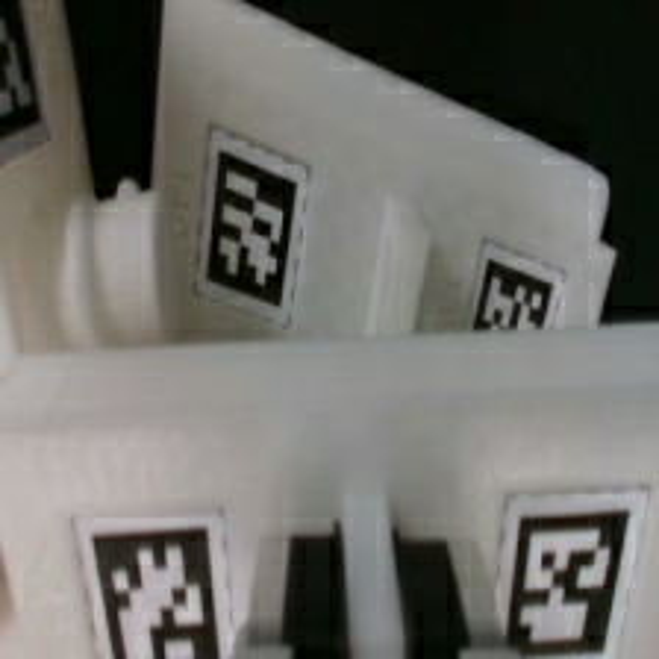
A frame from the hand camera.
Q1. How far from the surface at <230, 581> is the surface at <442, 257>?
(a) 7.6 cm (b) 4.8 cm (c) 12.1 cm
A1. a

Q2. How far from the surface at <142, 245> is the surface at <7, 269>?
(a) 5.1 cm (b) 3.4 cm (c) 7.4 cm (d) 2.3 cm
A2. d

Q3. How far from the surface at <113, 554> is the surface at <104, 516>? [cm]
A3. 0.4 cm

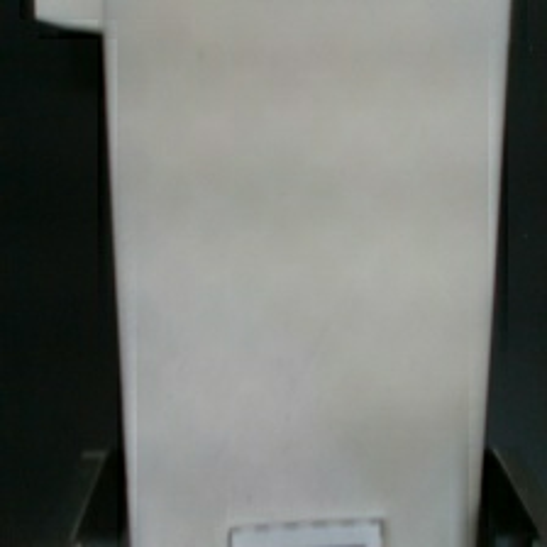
Q4. How far from the surface at <91, 167> is the surface at <526, 416>?
(a) 12.9 cm (b) 28.4 cm
A4. b

Q5. How far from the surface at <514, 47> is the surface at <54, 433>?
(a) 93.7 cm (b) 53.2 cm (c) 17.1 cm (d) 30.2 cm
A5. d

Q6. How far from the surface at <76, 196> is the surface at <45, 152>? [cm]
A6. 2.1 cm

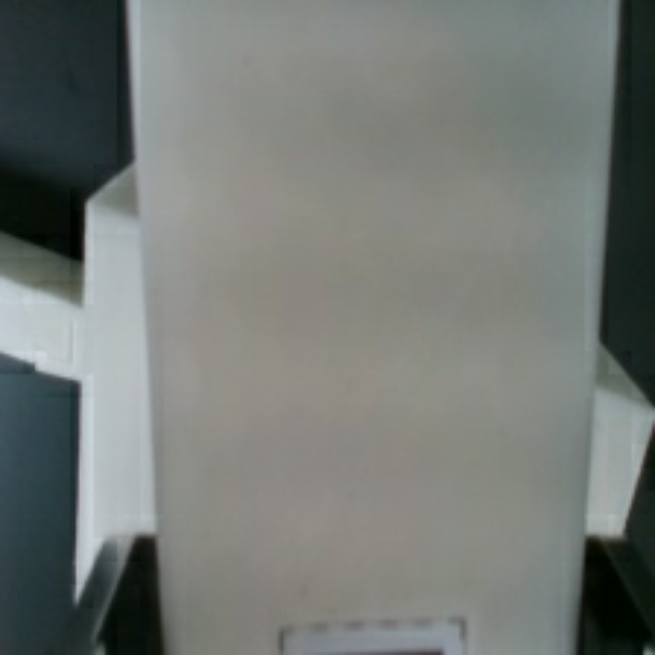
Q7. How far from the surface at <68, 153> is the surface at <135, 445>?
(a) 16.5 cm (b) 23.8 cm
A7. a

Q8. How far from the surface at <62, 141> is the surface at <13, 609>?
(a) 9.9 cm (b) 15.9 cm
A8. b

Q9. How far from the surface at <4, 261> is the surface at <97, 115>?
(a) 5.6 cm (b) 9.1 cm (c) 14.7 cm (d) 3.5 cm
A9. a

